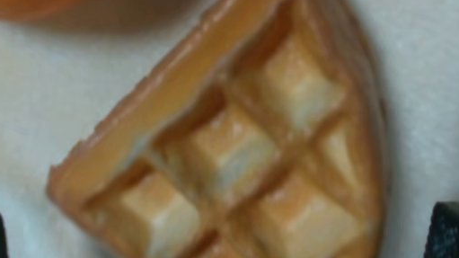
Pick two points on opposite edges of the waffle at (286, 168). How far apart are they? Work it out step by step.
Physical span ≈ 5.9 cm
Edge pixels: (165, 57), (377, 253)
Span in pixels = sqrt((377 - 165)^2 + (253 - 57)^2) = 289 px
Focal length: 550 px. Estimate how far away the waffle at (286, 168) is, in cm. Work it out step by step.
Distance from the camera = focal length * physical span / span in pixels = 550 * 5.9 / 289 = 11.2 cm
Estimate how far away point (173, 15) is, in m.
0.137
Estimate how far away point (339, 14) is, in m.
0.123
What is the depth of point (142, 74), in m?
0.141
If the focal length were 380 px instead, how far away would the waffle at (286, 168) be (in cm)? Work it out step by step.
Distance from the camera = focal length * physical span / span in pixels = 380 * 5.9 / 289 = 7.8 cm
